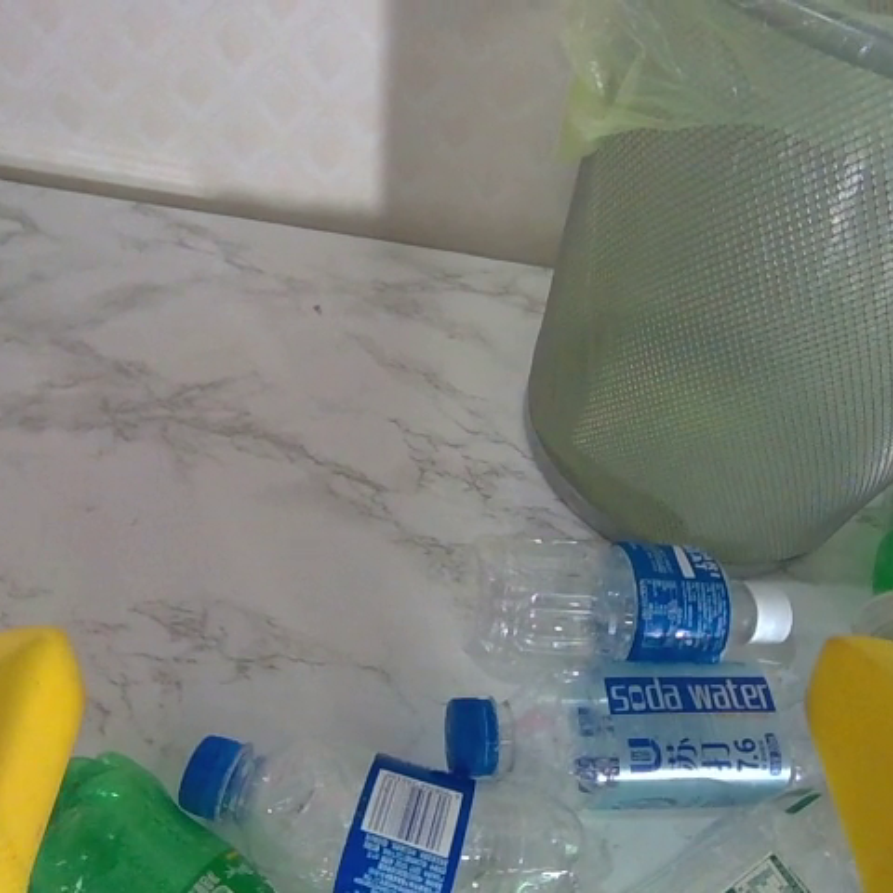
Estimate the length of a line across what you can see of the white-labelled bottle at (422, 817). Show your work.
Actual span ≈ 15.1 cm
Endpoints: (192, 813), (577, 821)
Span in pixels = √((577 − 192)² + (821 − 813)²) = 385 px
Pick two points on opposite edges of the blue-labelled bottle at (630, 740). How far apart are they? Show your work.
Actual span ≈ 5.9 cm
Endpoints: (630, 665), (630, 808)
Span in pixels = 808 − 665 = 143 px
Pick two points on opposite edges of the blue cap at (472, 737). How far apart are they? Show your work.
Actual span ≈ 2.4 cm
Endpoints: (445, 737), (499, 737)
Span in pixels = 499 − 445 = 54 px
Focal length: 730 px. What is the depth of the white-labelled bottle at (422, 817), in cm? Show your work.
Depth = focal length × actual span ÷ span in pixels = 730 × 15.1 ÷ 385 = 28.6 cm
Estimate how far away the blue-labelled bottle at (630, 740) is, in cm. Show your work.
Depth = focal length × actual span ÷ span in pixels = 730 × 5.9 ÷ 143 = 30.1 cm
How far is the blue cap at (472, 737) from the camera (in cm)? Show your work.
Depth = focal length × actual span ÷ span in pixels = 730 × 2.4 ÷ 54 = 32.4 cm
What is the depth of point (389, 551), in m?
0.400
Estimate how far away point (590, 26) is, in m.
0.268
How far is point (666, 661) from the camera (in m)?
0.329
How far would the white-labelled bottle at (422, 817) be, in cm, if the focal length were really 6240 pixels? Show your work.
Depth = focal length × actual span ÷ span in pixels = 6240 × 15.1 ÷ 385 = 244.7 cm
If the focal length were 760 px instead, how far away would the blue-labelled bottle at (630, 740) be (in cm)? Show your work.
Depth = focal length × actual span ÷ span in pixels = 760 × 5.9 ÷ 143 = 31.4 cm
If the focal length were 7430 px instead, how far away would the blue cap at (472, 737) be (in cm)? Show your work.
Depth = focal length × actual span ÷ span in pixels = 7430 × 2.4 ÷ 54 = 330.2 cm
